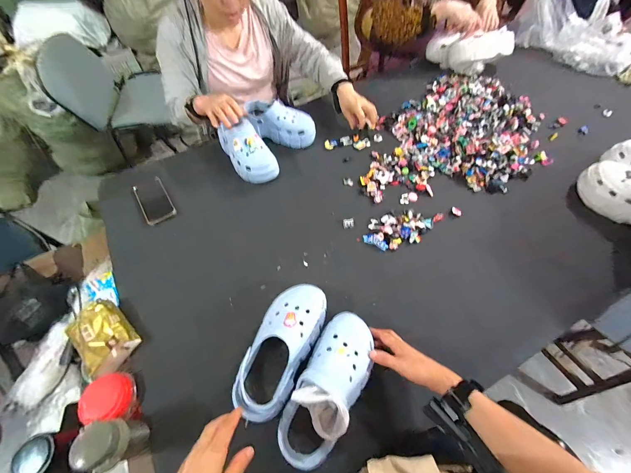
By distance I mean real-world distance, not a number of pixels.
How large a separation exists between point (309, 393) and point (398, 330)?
0.433 metres

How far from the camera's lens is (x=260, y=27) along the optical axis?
33.89 inches

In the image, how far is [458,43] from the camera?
39.94 inches

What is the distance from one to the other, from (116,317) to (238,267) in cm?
31.8

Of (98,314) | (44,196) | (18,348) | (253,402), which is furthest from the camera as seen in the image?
(44,196)

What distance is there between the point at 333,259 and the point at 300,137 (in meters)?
0.389

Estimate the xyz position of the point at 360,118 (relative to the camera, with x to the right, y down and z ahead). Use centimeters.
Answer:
(13.9, -36.7, 84.5)

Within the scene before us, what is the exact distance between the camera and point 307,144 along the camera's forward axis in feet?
2.787

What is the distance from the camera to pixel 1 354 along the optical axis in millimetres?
655

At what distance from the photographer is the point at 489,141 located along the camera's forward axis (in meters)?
0.836

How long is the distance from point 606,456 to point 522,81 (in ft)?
4.983

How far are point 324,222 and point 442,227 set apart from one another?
342 mm

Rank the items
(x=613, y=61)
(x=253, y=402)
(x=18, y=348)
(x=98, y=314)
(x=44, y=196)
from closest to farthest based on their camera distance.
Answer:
(x=253, y=402) → (x=98, y=314) → (x=18, y=348) → (x=613, y=61) → (x=44, y=196)

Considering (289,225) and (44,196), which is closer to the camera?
(289,225)

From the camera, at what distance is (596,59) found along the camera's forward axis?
3.229 feet

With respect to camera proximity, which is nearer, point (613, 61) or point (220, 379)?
point (220, 379)

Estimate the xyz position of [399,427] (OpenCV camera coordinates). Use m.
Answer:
(0.161, 0.367, 0.522)

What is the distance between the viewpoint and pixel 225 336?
29.35 inches

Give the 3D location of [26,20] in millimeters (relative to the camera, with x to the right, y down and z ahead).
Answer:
(-1706, -1273, 1603)

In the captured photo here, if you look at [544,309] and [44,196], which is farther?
[44,196]

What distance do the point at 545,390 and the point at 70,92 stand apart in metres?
2.555

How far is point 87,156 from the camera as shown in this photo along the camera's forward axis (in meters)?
1.586

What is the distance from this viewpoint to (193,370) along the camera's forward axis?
2.160 feet
